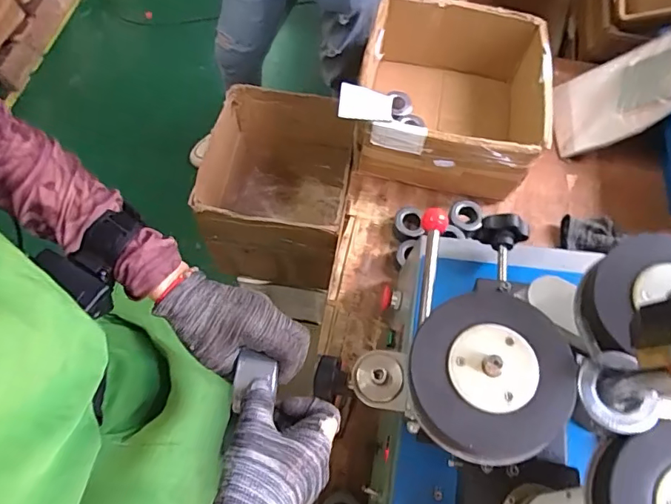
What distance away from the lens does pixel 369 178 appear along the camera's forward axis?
3.137 feet

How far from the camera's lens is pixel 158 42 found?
75.54 inches

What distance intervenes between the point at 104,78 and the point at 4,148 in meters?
1.701

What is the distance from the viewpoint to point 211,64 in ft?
6.032

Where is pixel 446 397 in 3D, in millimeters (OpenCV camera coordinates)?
(91, 119, 392)

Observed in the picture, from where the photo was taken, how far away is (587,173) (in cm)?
101.1

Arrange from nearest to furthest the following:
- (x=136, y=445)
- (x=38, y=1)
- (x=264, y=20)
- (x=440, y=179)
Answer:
1. (x=136, y=445)
2. (x=440, y=179)
3. (x=264, y=20)
4. (x=38, y=1)

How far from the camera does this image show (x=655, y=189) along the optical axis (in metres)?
0.957

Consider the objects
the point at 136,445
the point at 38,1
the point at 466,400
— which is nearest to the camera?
the point at 466,400

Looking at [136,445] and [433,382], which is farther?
[136,445]

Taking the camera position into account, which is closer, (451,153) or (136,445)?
(136,445)

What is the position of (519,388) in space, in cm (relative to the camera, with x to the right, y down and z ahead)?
(14.7, 10.9, 38.2)

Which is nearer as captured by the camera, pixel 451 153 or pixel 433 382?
pixel 433 382

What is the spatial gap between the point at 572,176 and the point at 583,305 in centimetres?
68.3

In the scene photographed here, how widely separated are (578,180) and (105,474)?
966mm

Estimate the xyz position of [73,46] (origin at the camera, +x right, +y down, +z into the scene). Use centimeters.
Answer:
(-101.1, -79.5, 190.1)

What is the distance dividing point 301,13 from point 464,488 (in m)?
2.041

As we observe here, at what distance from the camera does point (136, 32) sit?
1934 millimetres

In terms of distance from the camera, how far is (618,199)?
101.6cm

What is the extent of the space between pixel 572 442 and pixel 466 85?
0.790m

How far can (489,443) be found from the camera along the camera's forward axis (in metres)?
0.370

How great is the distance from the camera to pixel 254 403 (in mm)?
379

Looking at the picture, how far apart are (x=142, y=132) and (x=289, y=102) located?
970mm
